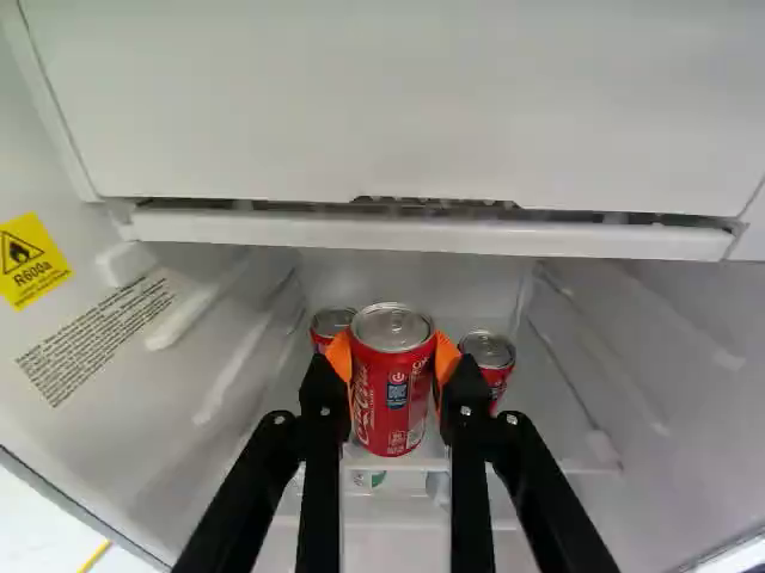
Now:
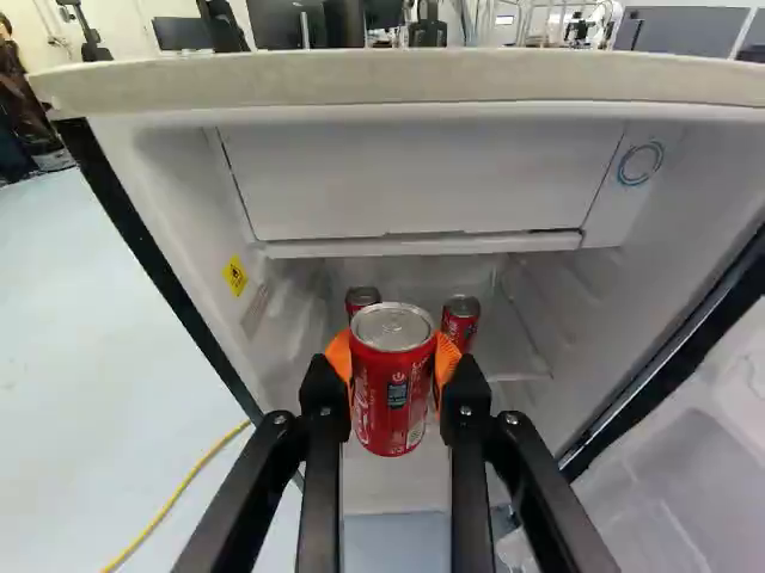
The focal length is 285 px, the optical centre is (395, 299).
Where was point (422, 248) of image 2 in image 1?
[430, 239]
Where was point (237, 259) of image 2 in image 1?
[33, 224]
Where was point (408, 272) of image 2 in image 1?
[408, 298]
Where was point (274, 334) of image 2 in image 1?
[156, 382]
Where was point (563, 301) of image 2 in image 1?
[649, 352]
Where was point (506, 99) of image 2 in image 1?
out of view
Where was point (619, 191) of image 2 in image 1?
out of view
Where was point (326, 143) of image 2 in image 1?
out of view
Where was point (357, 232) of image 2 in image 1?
[301, 190]
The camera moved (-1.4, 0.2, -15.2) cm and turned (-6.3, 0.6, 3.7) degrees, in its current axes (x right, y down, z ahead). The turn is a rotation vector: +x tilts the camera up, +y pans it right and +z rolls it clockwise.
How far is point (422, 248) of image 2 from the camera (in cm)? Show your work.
Same point in image 1: (430, 239)
Lens distortion: small
Corrected for the turn = (430, 239) rotated by (6.3, -0.6, -3.7) degrees = (423, 203)
Parallax in y = 203 - 248 = -45 px
Pixels from centre = 203 - 299 = -96 px
Depth = (focal length · move down - pixels from centre · move ahead) / parallax = (285 · 0.2 - (-96) · (-15.2)) / (-45) = (57 - 1459.2) / (-45) = -1402.2 / (-45) = 31.2 cm
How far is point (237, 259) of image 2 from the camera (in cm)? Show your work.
Same point in image 1: (33, 224)
Lens distortion: too large to triangulate
Depth ≈ 26.7 cm
